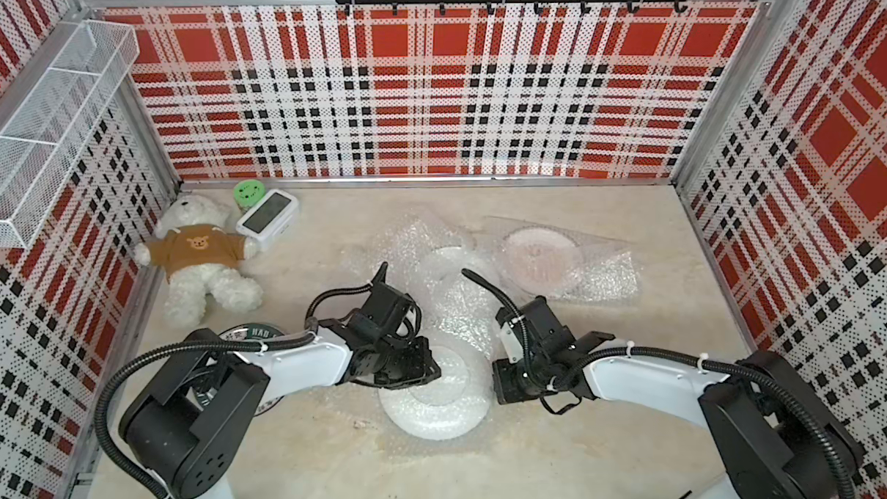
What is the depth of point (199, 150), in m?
1.21
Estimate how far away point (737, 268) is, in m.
1.08
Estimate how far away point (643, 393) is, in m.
0.58
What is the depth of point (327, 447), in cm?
86.2
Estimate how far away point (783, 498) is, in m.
0.44
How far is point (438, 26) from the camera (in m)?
0.99
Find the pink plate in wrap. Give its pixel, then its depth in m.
(542, 261), 1.085 m
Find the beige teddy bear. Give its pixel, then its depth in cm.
(204, 257), 103.0 cm
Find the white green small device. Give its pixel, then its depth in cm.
(262, 223), 110.0 cm
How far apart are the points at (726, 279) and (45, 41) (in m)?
1.33
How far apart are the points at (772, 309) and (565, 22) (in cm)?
64.6
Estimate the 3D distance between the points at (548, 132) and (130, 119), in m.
0.89
